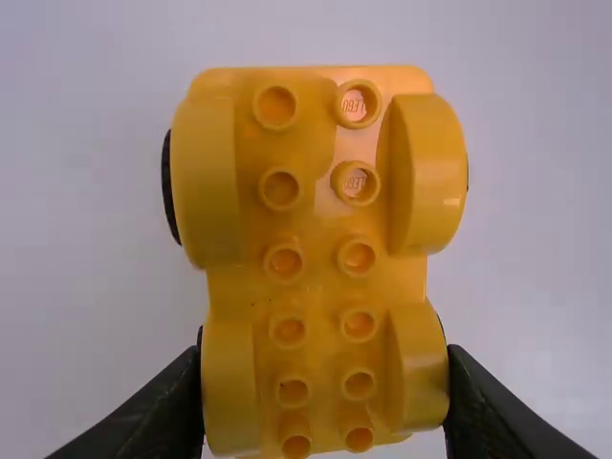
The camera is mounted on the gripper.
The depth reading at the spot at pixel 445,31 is 7.6in.
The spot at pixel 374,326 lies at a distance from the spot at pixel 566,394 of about 8.6in.
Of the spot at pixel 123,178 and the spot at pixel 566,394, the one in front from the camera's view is the spot at pixel 123,178.
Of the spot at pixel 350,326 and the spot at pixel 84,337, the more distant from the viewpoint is the spot at pixel 84,337.
